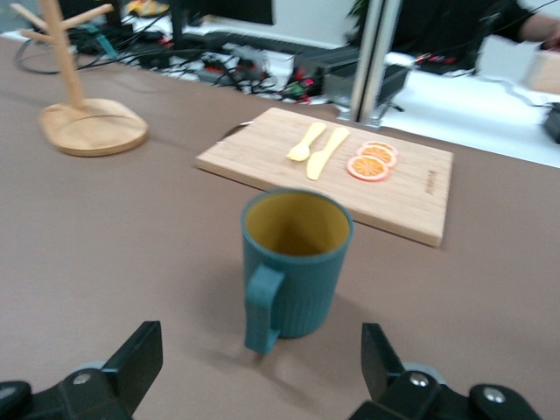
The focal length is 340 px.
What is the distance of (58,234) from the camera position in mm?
354

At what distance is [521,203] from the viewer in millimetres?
471

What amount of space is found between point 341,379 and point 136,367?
17.7 cm

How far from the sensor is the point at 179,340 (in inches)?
10.64

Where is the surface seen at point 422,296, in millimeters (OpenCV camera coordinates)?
(134, 79, 325)

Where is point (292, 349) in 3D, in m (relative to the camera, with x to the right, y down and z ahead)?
(0.008, 0.109, 0.272)

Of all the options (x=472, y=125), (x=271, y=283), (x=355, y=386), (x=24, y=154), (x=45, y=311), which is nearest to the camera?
(x=271, y=283)

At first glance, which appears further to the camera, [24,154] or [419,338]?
[24,154]

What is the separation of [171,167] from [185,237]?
152 millimetres

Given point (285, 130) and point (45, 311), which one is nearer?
point (45, 311)

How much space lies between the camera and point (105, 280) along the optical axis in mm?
312

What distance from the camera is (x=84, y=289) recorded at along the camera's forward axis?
302mm

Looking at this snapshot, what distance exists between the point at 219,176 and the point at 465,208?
33.6 centimetres

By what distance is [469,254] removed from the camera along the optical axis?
0.378 m

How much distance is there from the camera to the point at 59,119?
0.548 metres

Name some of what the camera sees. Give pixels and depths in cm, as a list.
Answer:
- rack (83, 115): 56.6 cm
- cup (297, 263): 22.1 cm

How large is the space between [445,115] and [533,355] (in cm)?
60.2

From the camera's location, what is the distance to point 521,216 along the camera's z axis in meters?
0.446
